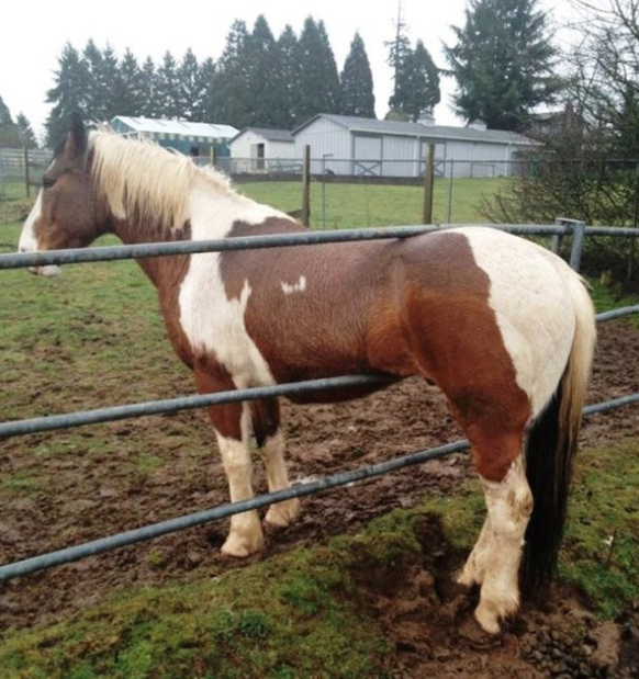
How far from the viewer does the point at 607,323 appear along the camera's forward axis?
22.8 ft

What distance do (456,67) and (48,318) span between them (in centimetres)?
4165

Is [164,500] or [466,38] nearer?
[164,500]

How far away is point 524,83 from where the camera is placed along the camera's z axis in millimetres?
32125

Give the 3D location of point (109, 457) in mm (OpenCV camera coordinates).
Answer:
(-1293, 729, 3721)

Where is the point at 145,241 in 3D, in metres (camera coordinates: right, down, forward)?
(-0.89, -0.50, 3.11)

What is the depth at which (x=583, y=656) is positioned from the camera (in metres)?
2.15

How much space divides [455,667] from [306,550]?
745mm

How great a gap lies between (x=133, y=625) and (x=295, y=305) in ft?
4.24

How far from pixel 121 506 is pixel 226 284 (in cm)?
142

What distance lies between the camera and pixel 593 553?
261 cm

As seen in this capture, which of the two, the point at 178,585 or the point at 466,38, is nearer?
the point at 178,585

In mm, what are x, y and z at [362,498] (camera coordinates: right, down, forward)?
(233, 857, 3256)

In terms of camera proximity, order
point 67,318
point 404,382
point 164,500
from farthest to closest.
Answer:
point 67,318, point 404,382, point 164,500

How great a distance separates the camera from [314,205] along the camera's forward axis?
17047 millimetres

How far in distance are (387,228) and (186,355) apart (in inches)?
45.6

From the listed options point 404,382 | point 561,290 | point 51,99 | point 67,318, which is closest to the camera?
point 561,290

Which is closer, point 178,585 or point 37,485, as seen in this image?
point 178,585

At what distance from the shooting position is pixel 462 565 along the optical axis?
2.60 meters

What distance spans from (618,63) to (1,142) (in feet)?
168

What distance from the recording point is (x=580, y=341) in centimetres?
218

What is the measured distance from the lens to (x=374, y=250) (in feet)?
7.52

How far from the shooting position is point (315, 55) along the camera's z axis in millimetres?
60969
